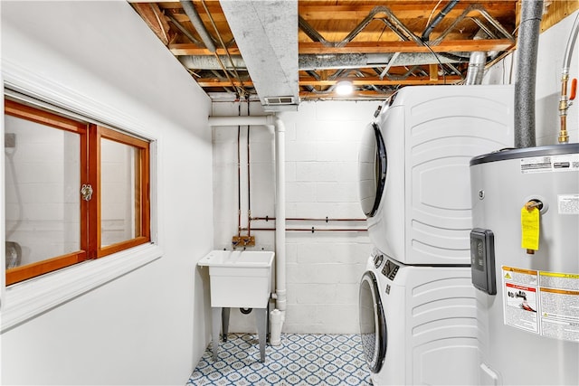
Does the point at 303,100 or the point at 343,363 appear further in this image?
the point at 303,100

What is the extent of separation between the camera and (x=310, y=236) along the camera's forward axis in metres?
3.01

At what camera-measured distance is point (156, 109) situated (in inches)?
69.4

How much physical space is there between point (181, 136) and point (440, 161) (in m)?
1.75

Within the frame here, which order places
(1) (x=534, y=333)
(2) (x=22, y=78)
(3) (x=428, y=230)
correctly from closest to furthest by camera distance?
(2) (x=22, y=78), (1) (x=534, y=333), (3) (x=428, y=230)

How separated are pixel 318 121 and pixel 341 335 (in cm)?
224

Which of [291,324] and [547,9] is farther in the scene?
[291,324]

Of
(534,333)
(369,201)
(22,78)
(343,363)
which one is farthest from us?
(343,363)

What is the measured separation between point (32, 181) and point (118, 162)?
55 cm

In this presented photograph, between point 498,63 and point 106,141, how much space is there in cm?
258

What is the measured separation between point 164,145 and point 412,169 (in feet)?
4.96

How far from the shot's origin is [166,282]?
6.22 ft

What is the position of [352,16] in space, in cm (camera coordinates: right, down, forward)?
(40, -114, 185)

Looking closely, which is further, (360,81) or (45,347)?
(360,81)

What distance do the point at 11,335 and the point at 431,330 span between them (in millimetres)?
1704

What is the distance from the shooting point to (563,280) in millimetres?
989

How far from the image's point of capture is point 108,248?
1.40 meters

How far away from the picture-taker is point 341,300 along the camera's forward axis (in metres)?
3.00

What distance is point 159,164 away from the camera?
181cm

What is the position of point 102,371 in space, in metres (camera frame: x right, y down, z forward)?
(-0.83, 0.79, 1.27)

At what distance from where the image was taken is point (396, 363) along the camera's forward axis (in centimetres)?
150

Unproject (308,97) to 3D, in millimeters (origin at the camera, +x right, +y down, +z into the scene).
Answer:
(199, -979, 2934)

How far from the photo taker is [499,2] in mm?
1786
